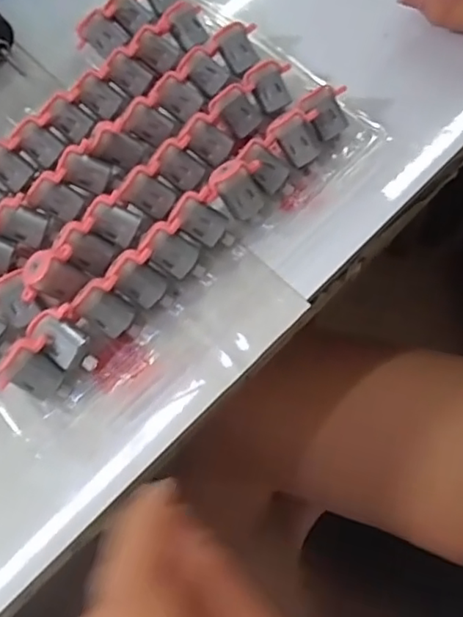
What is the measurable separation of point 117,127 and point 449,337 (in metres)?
0.83

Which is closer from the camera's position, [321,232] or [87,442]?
[87,442]

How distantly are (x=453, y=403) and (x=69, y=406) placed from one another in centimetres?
24.7

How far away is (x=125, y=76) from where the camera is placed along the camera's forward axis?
0.34m

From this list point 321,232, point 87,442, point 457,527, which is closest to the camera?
point 87,442

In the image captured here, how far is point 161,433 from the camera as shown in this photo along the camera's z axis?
28.9cm

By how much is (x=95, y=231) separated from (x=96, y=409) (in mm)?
90

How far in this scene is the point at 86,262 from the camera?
0.30m

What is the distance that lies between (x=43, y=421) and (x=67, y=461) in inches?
0.88

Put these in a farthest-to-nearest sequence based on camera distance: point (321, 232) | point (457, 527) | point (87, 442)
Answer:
point (457, 527), point (321, 232), point (87, 442)

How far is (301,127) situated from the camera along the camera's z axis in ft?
1.00

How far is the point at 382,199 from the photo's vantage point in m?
0.32

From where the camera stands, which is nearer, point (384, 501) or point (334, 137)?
point (334, 137)

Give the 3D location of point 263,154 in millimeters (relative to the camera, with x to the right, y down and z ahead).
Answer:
(17, -82, 307)

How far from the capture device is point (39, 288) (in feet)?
0.95

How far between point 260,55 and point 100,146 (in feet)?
0.37

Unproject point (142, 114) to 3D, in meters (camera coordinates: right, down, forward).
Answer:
(-0.049, -0.108, 0.319)

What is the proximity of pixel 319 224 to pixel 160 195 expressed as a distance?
3.43 inches

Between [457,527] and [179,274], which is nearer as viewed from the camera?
[179,274]

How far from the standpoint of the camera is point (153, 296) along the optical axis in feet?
0.97

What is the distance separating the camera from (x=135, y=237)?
30.9cm

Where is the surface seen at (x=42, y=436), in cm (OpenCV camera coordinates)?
(-9.1, 6.1, 29.0)

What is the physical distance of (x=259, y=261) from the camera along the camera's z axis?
1.013 ft
